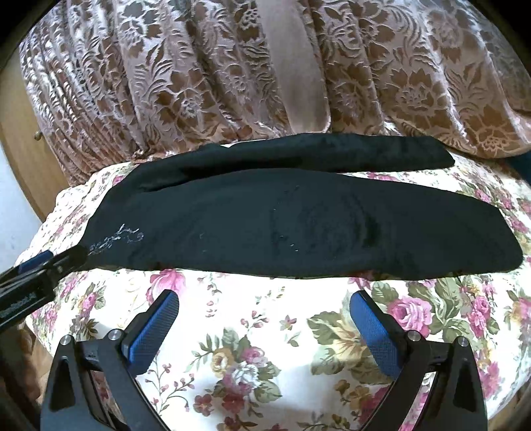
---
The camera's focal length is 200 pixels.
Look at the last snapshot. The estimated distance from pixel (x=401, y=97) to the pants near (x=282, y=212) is 466 mm.
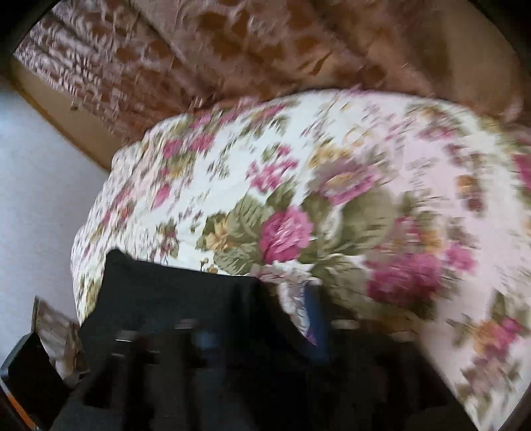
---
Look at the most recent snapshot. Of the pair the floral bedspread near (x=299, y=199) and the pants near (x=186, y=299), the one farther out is the floral bedspread.
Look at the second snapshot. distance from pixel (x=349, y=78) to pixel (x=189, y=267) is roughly 346 mm
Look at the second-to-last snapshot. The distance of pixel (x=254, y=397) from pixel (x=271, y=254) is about 142 mm.
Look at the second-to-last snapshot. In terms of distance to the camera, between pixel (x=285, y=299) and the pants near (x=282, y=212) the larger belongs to the pants near (x=282, y=212).
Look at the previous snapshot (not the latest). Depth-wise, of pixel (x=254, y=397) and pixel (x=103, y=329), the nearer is pixel (x=254, y=397).
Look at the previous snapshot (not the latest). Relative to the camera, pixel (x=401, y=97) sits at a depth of 348 mm.
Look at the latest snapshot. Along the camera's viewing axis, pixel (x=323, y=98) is 237 mm out.
